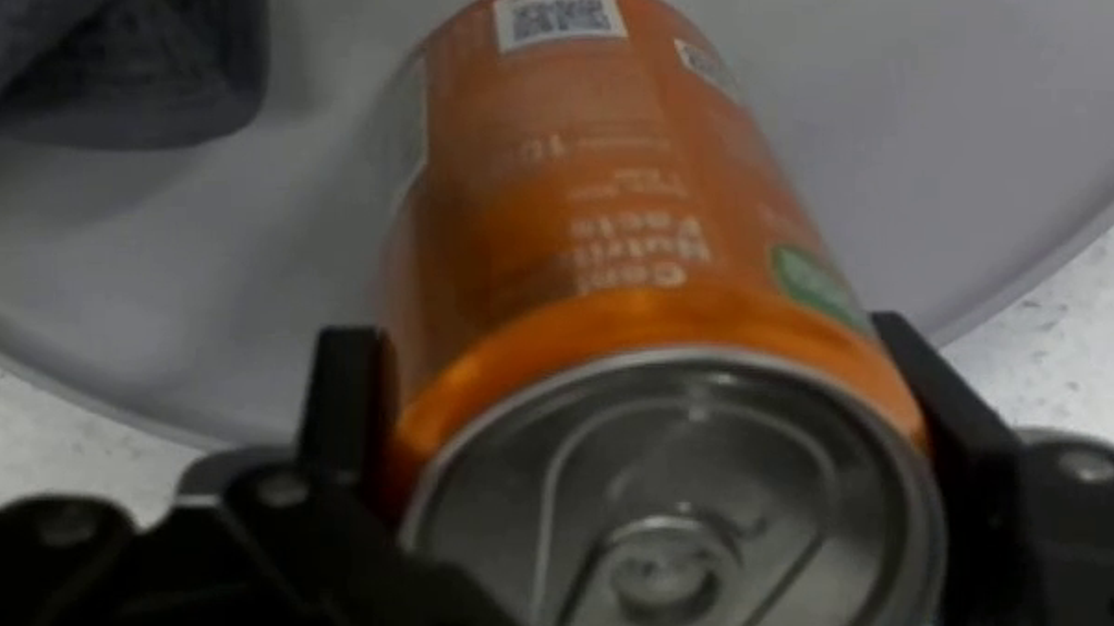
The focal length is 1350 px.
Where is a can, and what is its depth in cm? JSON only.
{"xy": [656, 462], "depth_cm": 13.9}
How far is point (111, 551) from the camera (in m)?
0.113
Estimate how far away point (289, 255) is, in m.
0.235
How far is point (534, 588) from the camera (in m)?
0.146
